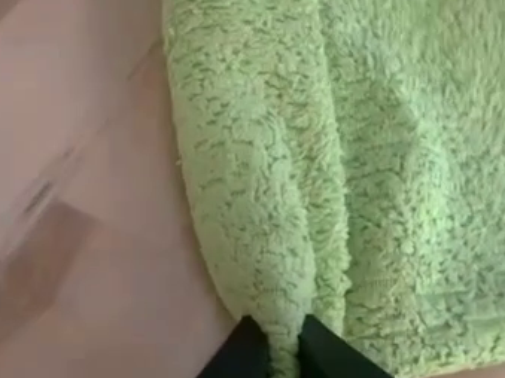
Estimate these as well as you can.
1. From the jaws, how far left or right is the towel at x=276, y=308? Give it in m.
Left: 0.001 meters
